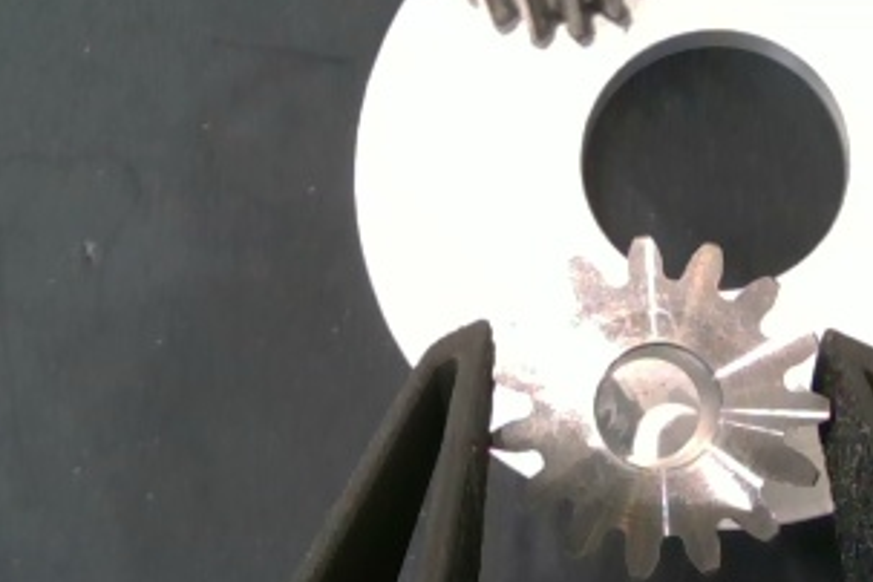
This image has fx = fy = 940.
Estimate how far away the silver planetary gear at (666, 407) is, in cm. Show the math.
Actual span ≈ 3.9 cm
Edge pixels: (571, 269), (754, 535)
Span in pixels = sqrt((754 - 571)^2 + (535 - 269)^2) = 323 px
Distance from the camera = focal length * actual span / span in pixels = 940 * 3.9 / 323 = 11.3 cm
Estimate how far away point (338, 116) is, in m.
0.193
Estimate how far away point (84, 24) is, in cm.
19.8
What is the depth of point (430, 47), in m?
0.185
